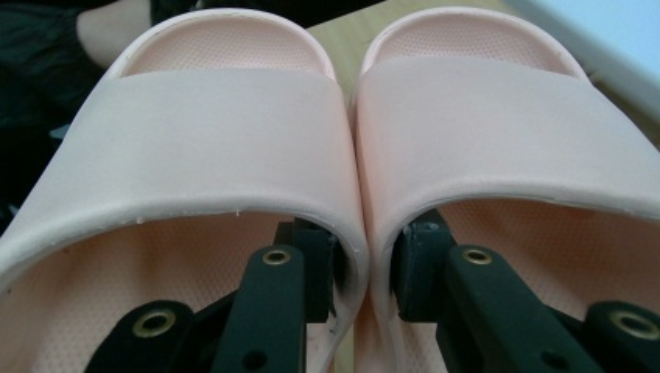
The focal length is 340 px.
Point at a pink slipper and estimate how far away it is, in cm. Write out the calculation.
Location: (204, 154)
Opposite edges: (33, 190), (357, 190)
Apparent size = 357 − 33 = 324 px
True size ≈ 7.6 cm
Depth = focal length × true size ÷ apparent size = 340 × 7.6 ÷ 324 = 8.0 cm
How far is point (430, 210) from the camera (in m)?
0.079
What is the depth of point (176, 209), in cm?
6.9
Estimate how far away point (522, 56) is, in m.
0.155
